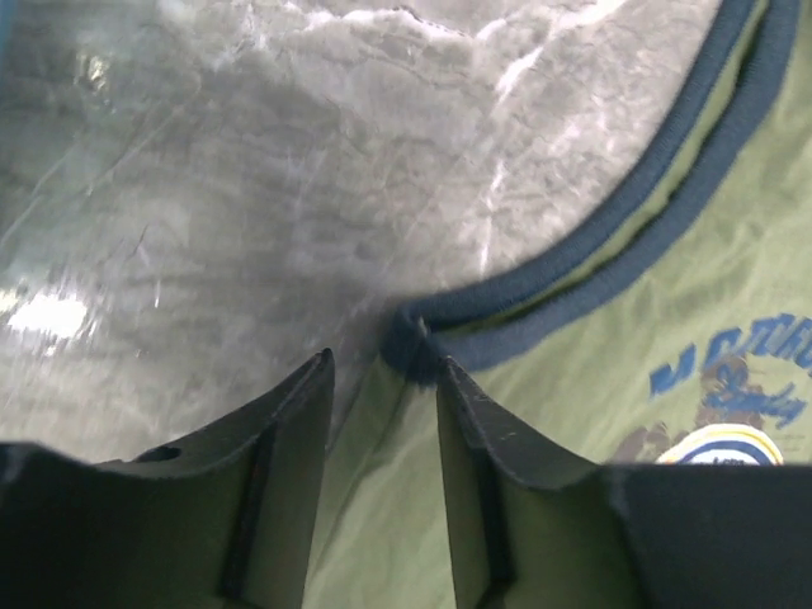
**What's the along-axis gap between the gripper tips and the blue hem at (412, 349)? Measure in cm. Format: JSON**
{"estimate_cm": 1.9}

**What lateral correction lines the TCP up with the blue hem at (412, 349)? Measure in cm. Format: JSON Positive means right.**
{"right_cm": 0.9}

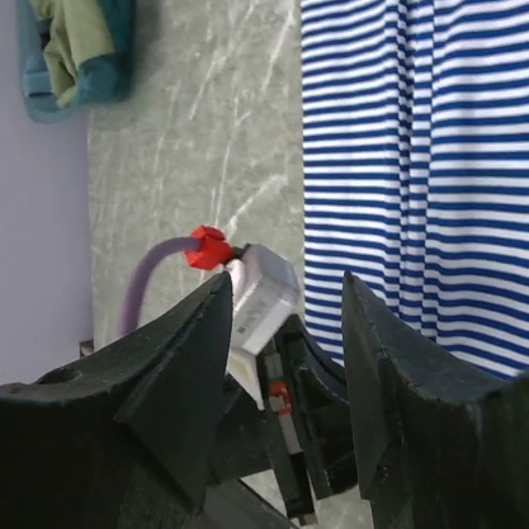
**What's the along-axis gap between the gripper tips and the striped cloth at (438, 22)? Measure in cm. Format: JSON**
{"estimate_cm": 20.2}

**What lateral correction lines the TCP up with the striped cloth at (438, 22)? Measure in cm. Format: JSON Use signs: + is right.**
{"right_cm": 8.5}

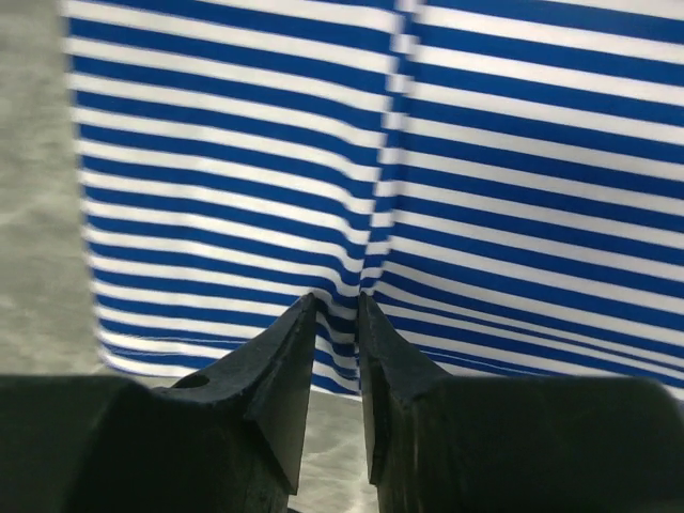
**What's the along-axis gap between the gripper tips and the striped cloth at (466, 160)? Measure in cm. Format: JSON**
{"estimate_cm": 2.3}

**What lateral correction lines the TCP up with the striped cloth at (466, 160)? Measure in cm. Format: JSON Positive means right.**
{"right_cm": 4.1}

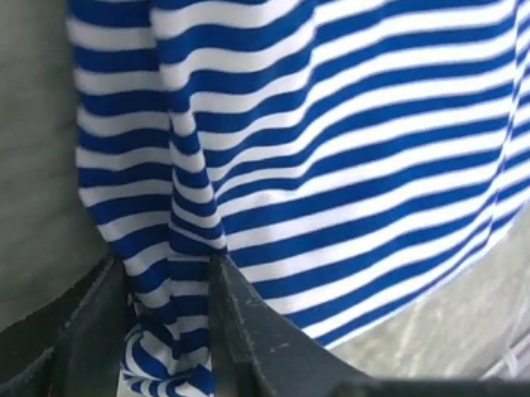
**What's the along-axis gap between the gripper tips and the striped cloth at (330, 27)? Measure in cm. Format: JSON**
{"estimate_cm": 4.0}

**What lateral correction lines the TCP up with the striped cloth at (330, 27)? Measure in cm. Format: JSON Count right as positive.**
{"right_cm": 3.9}

